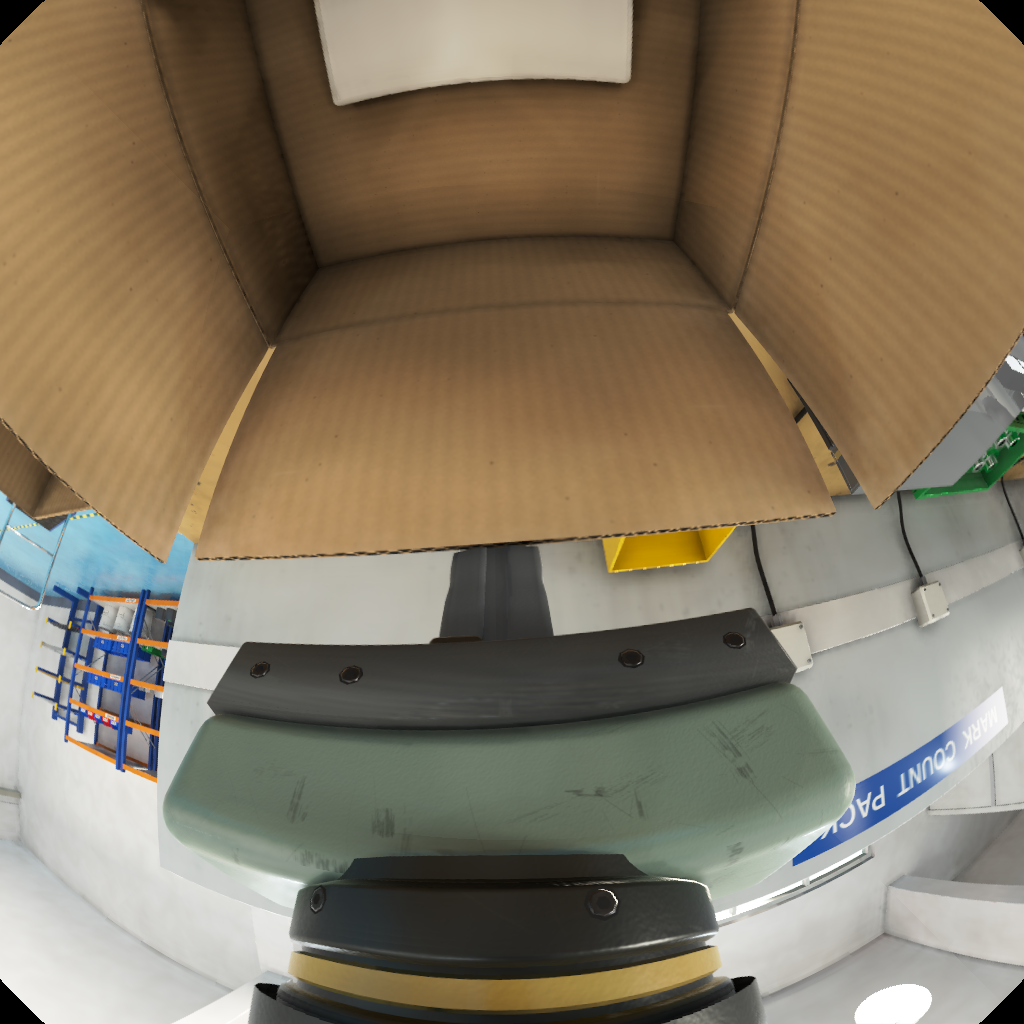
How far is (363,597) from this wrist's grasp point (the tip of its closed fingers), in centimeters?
43.9

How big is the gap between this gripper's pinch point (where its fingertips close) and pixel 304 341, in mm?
150

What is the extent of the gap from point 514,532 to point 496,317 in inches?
4.65

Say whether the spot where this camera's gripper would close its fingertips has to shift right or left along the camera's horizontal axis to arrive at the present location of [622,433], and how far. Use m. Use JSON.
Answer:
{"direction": "right", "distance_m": 0.046}

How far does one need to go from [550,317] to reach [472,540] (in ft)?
0.40

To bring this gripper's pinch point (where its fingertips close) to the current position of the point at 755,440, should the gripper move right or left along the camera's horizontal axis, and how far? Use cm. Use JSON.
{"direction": "right", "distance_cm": 10.2}

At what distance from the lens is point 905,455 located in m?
0.10

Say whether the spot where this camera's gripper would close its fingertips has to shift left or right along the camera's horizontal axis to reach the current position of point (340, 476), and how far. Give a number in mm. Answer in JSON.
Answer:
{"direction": "left", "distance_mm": 58}

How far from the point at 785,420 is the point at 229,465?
241 mm

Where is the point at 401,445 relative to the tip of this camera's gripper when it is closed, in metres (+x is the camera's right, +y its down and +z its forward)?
(-0.036, -0.033, -0.012)

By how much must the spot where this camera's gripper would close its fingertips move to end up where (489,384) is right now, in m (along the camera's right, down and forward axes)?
(-0.004, -0.060, 0.002)

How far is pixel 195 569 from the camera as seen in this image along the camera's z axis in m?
0.57

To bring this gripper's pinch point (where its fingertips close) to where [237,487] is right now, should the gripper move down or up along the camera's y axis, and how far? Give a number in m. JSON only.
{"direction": "up", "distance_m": 0.018}

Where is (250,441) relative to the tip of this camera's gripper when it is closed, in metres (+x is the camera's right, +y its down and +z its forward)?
(-0.110, -0.039, -0.005)

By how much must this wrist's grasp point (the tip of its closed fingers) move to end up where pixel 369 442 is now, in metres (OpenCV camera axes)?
(-0.050, -0.035, -0.011)

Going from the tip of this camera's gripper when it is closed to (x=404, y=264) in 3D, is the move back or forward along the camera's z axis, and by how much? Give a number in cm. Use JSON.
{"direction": "forward", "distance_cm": 7.0}

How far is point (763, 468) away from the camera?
0.456ft

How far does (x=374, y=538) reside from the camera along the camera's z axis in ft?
0.43

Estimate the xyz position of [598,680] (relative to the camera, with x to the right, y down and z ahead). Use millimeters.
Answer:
(14, 28, 64)

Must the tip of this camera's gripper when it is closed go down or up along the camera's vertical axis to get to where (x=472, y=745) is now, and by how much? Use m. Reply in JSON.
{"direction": "down", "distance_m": 0.025}
